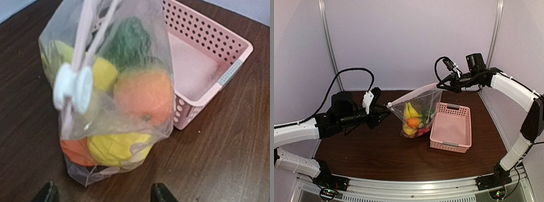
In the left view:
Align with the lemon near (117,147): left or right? right
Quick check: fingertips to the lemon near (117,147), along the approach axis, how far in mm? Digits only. 118
